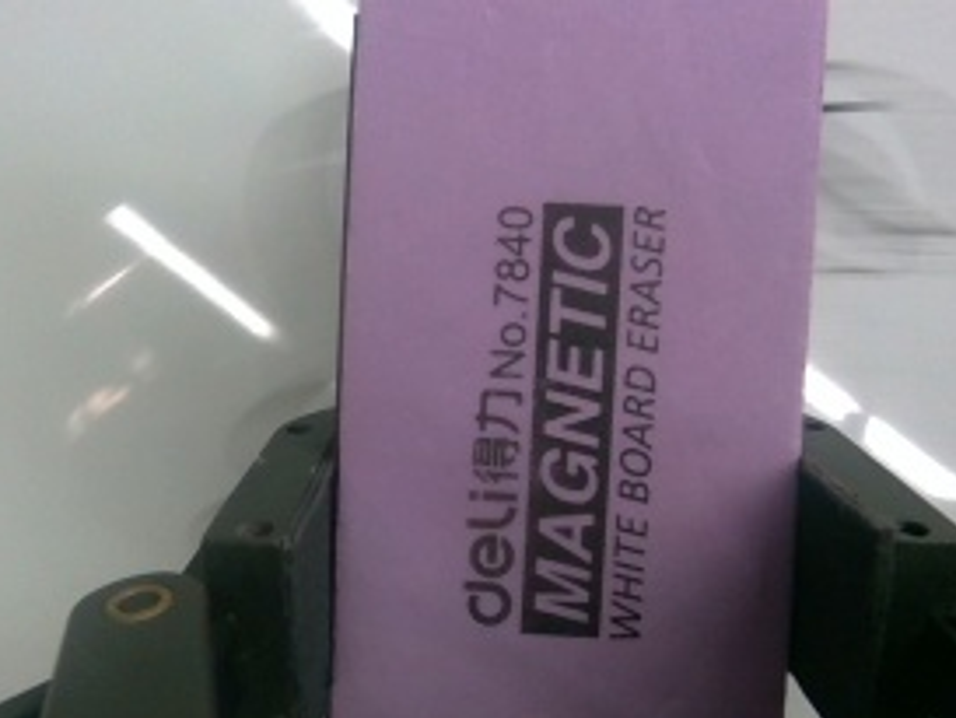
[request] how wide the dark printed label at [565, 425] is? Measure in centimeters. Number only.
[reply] 2
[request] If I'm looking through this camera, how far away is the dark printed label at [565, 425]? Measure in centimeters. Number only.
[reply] 8
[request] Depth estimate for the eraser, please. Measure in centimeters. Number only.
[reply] 8
